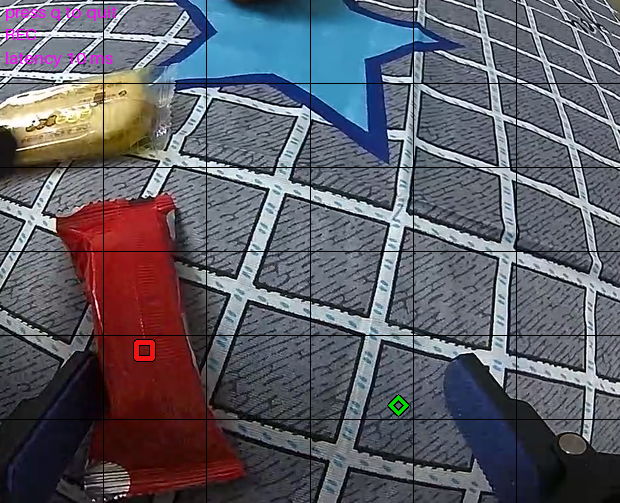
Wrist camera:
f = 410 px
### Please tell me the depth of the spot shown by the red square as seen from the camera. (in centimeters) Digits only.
9.7

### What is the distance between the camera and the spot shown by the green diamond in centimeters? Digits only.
11.0

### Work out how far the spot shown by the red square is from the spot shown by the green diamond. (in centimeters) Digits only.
7.1

